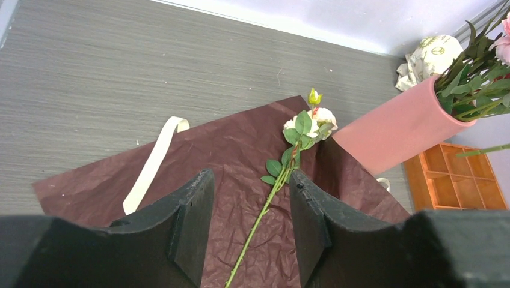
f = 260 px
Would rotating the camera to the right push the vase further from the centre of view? No
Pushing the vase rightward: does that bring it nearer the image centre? No
